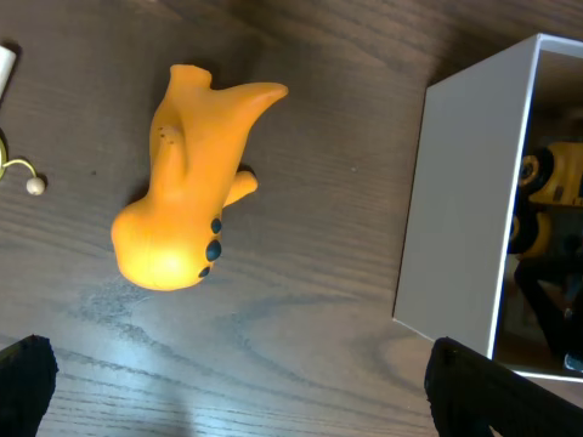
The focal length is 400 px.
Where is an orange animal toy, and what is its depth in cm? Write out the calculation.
Pixel: (165, 236)
Opposite edges: (154, 289), (228, 89)
Apparent size = √((228 - 154)² + (289 - 89)²) = 213 px
Actual size ≈ 12.9 cm
Distance from the camera = focal length · actual size / apparent size = 400 · 12.9 / 213 = 24.2 cm
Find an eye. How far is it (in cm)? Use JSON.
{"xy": [214, 248], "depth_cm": 23.6}
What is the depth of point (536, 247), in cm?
25.8
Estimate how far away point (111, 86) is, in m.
0.281
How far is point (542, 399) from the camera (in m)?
0.063
